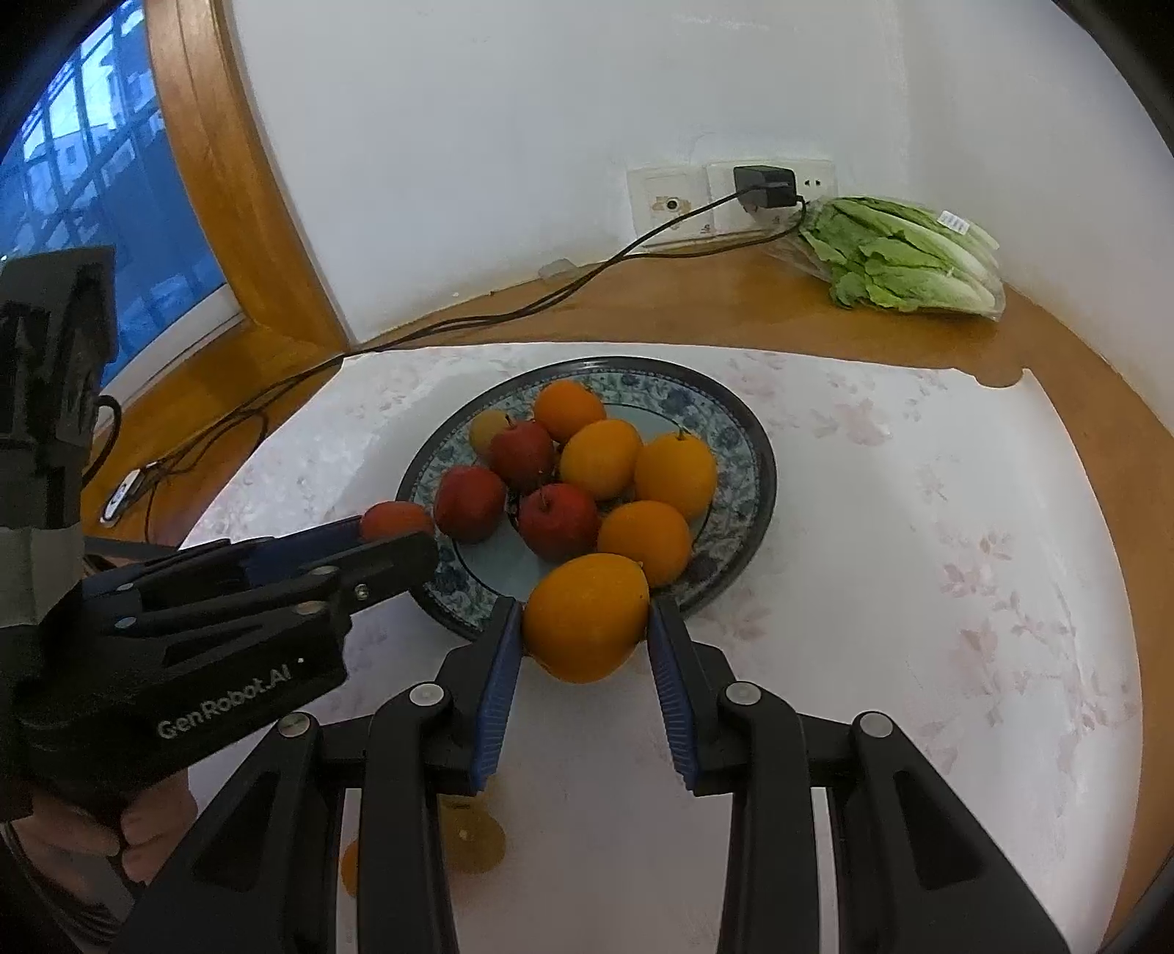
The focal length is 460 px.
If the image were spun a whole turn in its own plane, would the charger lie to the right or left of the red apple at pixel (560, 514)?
right
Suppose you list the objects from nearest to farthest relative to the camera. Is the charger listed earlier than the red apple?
no
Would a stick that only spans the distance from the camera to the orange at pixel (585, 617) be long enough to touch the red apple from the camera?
no
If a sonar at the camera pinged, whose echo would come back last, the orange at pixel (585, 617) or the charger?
the charger
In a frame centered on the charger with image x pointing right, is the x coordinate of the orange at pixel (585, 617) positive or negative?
negative
